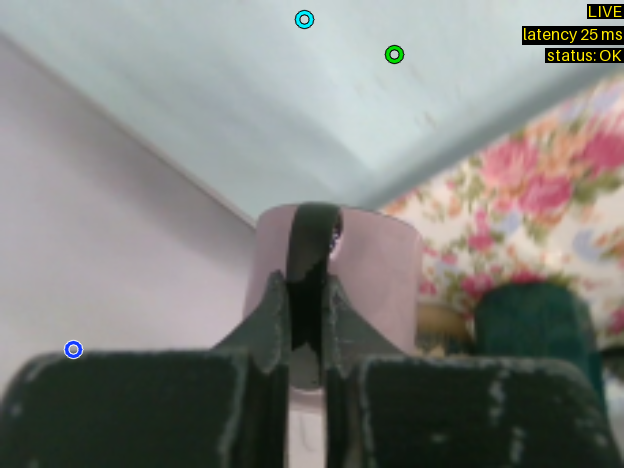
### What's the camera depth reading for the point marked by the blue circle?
0.279 m

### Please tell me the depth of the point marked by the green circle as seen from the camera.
0.204 m

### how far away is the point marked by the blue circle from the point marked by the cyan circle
0.275 m

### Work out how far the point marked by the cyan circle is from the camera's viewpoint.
0.203 m

